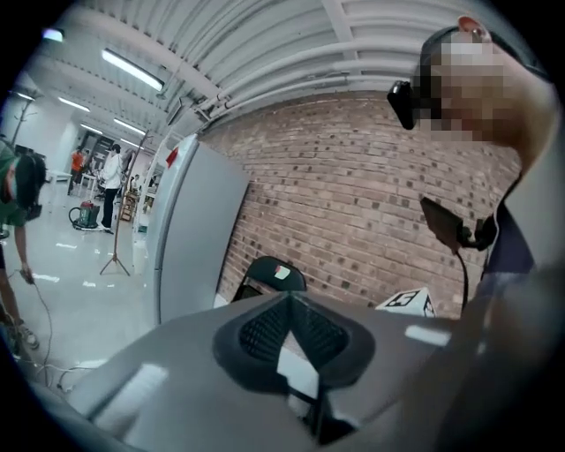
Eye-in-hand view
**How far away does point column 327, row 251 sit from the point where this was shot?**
75 cm

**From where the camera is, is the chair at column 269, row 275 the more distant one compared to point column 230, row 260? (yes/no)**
no

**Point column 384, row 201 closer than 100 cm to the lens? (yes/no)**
yes

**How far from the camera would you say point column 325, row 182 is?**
82 cm

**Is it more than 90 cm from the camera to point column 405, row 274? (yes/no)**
no

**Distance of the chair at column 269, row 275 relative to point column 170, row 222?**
69 cm

